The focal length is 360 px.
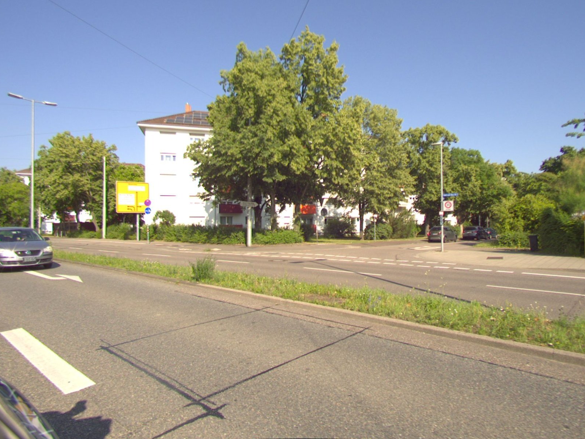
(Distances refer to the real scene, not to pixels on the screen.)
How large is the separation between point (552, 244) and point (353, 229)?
91.6ft

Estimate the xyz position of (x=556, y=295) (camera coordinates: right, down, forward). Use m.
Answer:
(5.63, 1.57, 7.55)

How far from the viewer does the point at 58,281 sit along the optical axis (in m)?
9.99

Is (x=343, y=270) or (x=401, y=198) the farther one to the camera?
(x=401, y=198)

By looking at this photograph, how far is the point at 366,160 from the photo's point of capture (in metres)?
25.5

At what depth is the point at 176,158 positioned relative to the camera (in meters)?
47.7

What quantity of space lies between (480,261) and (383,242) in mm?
17943

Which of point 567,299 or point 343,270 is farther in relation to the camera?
point 343,270

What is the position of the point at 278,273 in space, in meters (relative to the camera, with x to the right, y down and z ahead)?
(-0.43, 1.62, 11.34)

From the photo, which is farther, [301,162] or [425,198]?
[425,198]

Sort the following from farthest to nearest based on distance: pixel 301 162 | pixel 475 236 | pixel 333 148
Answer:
pixel 475 236
pixel 333 148
pixel 301 162

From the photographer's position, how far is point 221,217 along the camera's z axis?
160 ft

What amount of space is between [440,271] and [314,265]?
4597 millimetres

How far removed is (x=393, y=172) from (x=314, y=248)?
14.5m

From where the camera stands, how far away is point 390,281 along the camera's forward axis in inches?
382

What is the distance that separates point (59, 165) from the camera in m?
48.3

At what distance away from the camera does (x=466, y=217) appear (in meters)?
54.8

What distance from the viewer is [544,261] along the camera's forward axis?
47.2 ft

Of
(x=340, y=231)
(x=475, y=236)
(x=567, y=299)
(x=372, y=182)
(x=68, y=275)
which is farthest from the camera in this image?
(x=340, y=231)

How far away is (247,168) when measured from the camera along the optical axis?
22.8 metres

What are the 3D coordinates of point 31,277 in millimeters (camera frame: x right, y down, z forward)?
(-7644, 1652, 11012)

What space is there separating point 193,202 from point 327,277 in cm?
4063

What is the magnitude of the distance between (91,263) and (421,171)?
3652 cm
